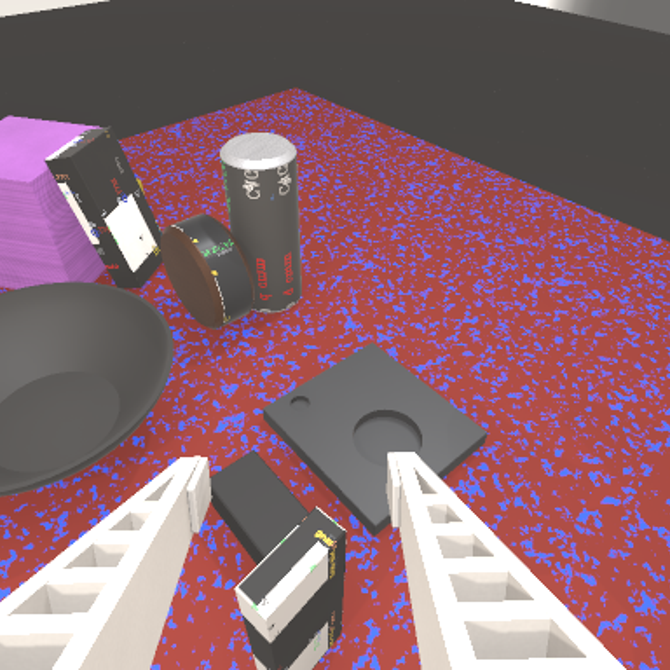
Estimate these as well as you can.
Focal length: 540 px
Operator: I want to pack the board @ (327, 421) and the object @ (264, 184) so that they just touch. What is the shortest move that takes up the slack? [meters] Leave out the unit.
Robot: 0.079
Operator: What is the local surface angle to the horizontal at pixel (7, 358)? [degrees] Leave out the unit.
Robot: 43
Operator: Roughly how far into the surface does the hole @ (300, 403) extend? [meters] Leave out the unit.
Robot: 0.005
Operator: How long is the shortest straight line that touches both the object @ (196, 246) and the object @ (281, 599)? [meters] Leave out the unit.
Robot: 0.207
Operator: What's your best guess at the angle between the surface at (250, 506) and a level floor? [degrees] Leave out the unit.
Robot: 0
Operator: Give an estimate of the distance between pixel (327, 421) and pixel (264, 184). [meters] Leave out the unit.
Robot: 0.165
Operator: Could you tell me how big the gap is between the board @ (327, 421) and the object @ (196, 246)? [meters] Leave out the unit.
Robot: 0.077
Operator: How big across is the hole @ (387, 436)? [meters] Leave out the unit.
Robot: 0.045
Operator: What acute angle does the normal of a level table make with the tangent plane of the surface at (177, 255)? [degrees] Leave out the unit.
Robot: 0
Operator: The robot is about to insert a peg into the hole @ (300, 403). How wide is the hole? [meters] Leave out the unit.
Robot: 0.013
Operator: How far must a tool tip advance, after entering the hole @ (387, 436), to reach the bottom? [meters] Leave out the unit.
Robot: 0.008
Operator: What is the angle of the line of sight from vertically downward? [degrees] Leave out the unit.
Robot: 47
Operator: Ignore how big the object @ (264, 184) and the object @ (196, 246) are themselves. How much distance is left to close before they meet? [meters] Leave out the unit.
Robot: 0.006
